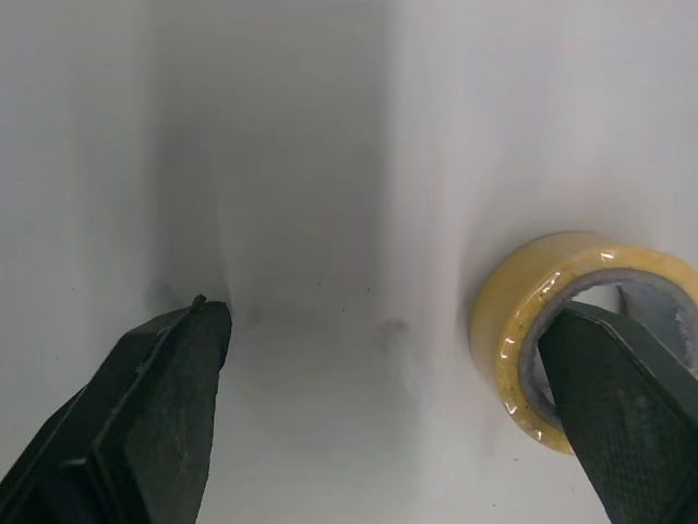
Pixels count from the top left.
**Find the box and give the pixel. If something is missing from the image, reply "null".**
null

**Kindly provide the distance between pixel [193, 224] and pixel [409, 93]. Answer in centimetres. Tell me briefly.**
Straight line: 5.3 cm.

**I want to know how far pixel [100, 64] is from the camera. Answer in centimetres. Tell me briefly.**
Around 8.4 cm.

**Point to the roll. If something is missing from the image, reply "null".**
[513, 340]

